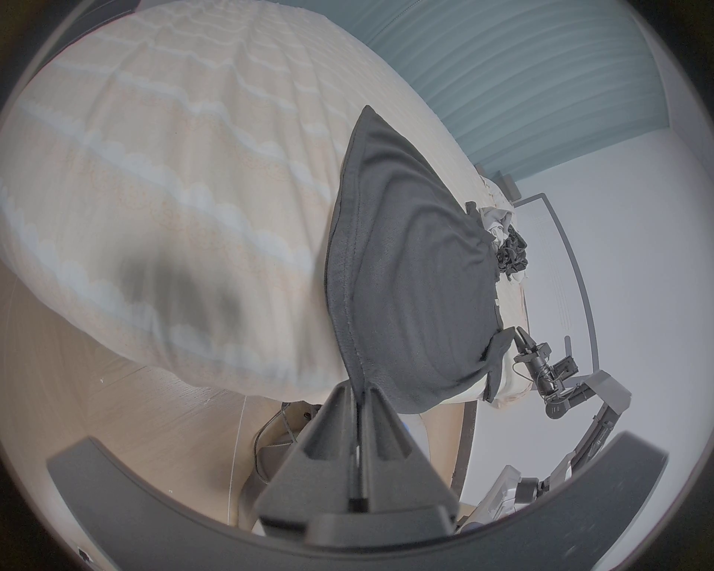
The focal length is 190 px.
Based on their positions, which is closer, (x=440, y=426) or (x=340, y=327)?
(x=340, y=327)

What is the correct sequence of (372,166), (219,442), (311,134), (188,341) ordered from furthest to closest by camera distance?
(219,442)
(372,166)
(311,134)
(188,341)

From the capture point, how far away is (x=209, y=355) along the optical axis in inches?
3.53

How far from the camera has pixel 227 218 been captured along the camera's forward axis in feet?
0.335

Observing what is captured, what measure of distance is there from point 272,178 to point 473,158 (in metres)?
2.047

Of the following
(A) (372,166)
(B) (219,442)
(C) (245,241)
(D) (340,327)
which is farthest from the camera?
(B) (219,442)

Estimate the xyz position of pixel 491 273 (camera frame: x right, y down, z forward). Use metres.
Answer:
(0.383, -0.035, 0.483)

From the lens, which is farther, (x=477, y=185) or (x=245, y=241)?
(x=477, y=185)

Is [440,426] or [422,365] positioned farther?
[440,426]

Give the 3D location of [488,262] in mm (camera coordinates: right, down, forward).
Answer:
(364, -65, 475)

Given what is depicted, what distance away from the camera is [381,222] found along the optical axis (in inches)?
7.92

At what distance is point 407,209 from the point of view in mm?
239

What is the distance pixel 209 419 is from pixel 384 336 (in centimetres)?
50.1

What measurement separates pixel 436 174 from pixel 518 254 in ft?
2.219

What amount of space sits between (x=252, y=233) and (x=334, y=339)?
0.092 meters

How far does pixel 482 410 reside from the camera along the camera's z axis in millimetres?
1009

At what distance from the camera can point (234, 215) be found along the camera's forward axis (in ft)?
0.348

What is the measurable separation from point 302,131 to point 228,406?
57.3 cm

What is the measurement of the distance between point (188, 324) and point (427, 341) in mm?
216

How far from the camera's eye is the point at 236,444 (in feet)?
1.150

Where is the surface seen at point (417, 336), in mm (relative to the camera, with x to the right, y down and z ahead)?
(64, 54, 197)

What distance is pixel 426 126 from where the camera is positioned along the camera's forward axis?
55.1cm

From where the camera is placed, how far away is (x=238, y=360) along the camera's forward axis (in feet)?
0.324
